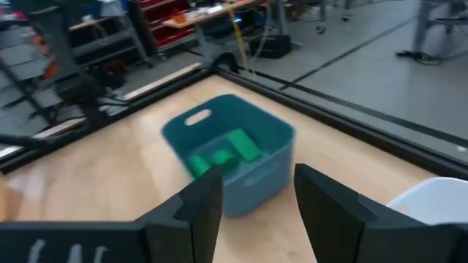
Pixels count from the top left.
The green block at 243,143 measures 3 centimeters across.
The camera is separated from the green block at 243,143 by 40 centimeters.
